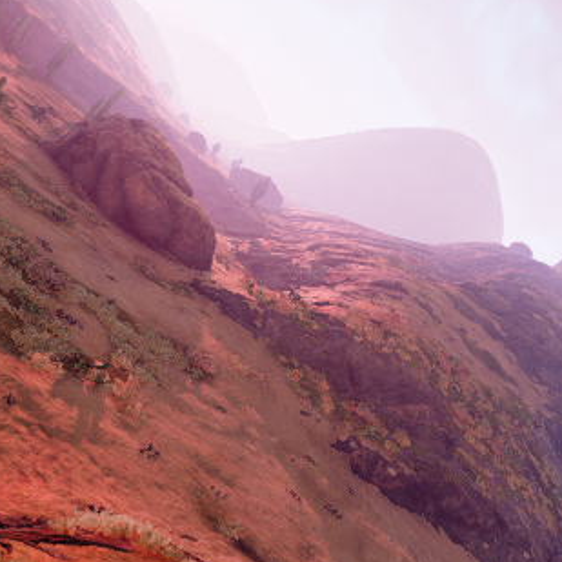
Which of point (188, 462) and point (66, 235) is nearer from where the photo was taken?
point (188, 462)

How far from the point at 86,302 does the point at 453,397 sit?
23139mm

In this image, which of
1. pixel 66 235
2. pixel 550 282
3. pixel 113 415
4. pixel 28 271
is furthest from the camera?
pixel 550 282

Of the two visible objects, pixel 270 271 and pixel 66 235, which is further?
pixel 270 271

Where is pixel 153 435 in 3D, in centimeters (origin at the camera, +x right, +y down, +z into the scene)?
(-324, 400, 1487)

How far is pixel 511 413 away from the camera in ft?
126

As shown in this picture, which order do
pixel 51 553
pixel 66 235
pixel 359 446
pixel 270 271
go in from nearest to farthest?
pixel 51 553
pixel 66 235
pixel 359 446
pixel 270 271

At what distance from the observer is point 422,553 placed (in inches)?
904

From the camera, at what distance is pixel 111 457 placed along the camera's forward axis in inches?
498

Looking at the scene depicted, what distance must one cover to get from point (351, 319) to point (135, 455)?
21.9 m

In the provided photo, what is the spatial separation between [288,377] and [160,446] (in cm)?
1232

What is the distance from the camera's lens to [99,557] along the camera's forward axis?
20.0 feet

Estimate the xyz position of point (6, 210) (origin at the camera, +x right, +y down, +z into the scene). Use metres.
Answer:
(-9.45, -2.39, 20.61)

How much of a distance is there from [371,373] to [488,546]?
9843 millimetres

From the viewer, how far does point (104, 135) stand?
33053mm

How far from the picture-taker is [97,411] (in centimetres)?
1383

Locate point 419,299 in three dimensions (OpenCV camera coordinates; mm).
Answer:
(10937, 1530, 45348)

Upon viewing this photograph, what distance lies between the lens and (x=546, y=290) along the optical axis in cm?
7007

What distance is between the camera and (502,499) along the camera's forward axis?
29.2m

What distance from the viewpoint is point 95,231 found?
88.2ft

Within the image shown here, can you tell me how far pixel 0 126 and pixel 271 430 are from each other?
2117cm

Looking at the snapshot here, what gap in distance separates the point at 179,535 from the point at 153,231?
2161cm

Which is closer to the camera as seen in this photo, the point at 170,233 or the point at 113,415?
the point at 113,415
